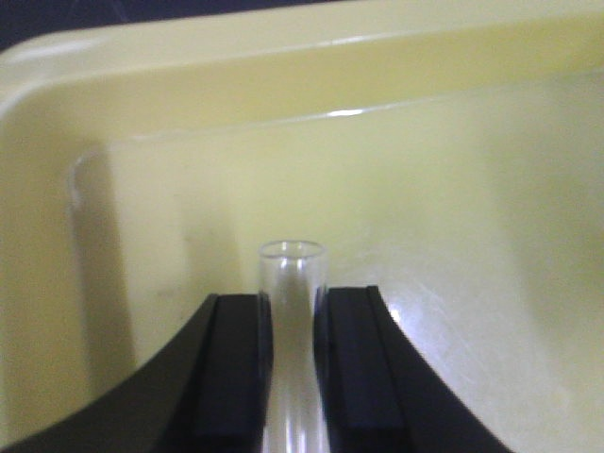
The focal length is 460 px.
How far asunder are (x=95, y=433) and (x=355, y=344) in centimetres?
4.5

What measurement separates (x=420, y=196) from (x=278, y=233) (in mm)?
52

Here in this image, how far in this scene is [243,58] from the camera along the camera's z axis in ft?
0.460

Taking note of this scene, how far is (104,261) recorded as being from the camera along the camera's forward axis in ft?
0.492

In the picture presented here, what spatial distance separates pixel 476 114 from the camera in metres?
0.174

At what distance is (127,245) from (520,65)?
152 mm

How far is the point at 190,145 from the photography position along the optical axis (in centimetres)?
16.0

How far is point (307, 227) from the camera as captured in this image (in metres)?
0.160

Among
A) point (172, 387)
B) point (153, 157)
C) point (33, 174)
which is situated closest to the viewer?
point (172, 387)

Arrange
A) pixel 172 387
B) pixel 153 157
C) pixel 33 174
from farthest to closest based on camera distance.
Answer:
pixel 153 157, pixel 33 174, pixel 172 387

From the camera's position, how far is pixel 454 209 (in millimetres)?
167

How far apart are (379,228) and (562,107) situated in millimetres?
87

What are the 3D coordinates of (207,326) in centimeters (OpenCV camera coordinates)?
(-1.7, 2.3, 9.2)

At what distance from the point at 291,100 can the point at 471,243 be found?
0.081 metres

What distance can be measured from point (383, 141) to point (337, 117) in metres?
0.019

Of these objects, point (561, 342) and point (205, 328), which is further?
point (561, 342)

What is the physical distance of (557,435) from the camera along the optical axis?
0.157 metres

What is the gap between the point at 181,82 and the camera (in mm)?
144

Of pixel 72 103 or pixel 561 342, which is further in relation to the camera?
pixel 561 342

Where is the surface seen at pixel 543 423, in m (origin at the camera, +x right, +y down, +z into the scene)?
(0.084, 0.072, 0.157)

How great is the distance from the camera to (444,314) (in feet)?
0.526

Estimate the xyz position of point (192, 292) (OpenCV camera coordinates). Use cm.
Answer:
(-3.2, 2.8, 15.2)
